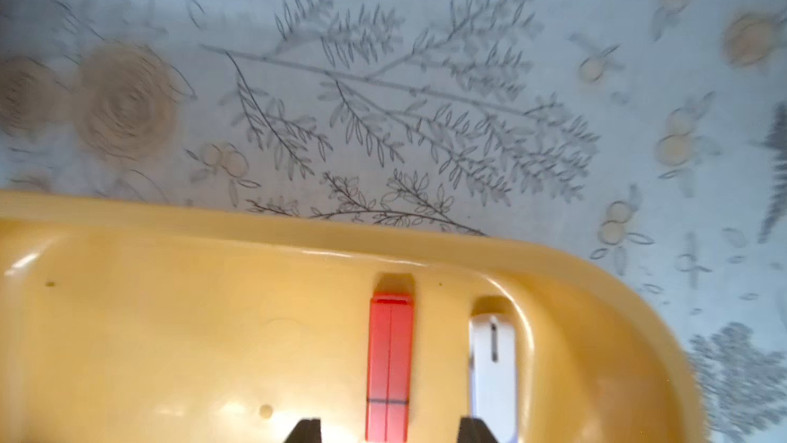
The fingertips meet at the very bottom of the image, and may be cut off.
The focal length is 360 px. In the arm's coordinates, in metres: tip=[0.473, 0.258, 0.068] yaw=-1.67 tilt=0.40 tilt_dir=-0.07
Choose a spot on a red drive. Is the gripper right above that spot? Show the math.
Red drive: pixel (391, 309)
Spot straight below the gripper: (392, 367)
Gap right in the picture ≈ -0.001 m
Gap up in the picture ≈ 0.021 m
Picture right, in the arm's axes = (cos(yaw), sin(yaw)) = (cos(-1.67), sin(-1.67)) = (-0.099, -0.995)
Picture up, in the arm's axes = (-sin(yaw), cos(yaw)) = (0.995, -0.099)
Move = gap right × picture right + gap up × picture up = -0.001 × (-0.099, -0.995) + 0.021 × (0.995, -0.099) = (0.021, -0.001) m
New position = tip + move = (0.473, 0.258) + (0.021, -0.001) = (0.494, 0.257) m
Distance to move = √(0.021² + (-0.001)²) = 0.021 m
Lined up (within 0.02 m)? 0.021 ≥ 0.02, so no
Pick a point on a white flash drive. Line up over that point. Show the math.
White flash drive: pixel (491, 333)
Spot straight below the gripper: (392, 367)
Gap right in the picture ≈ 0.037 m
Gap up in the picture ≈ 0.014 m
Picture right, in the arm's axes = (cos(yaw), sin(yaw)) = (cos(-1.67), sin(-1.67)) = (-0.099, -0.995)
Picture up, in the arm's axes = (-sin(yaw), cos(yaw)) = (0.995, -0.099)
Move = gap right × picture right + gap up × picture up = 0.037 × (-0.099, -0.995) + 0.014 × (0.995, -0.099) = (0.010, -0.038) m
New position = tip + move = (0.473, 0.258) + (0.010, -0.038) = (0.483, 0.220) m
Distance to move = √(0.010² + (-0.038)²) = 0.039 m
Lined up to begin with (within 0.02 m)? 0.039 ≥ 0.02, so no
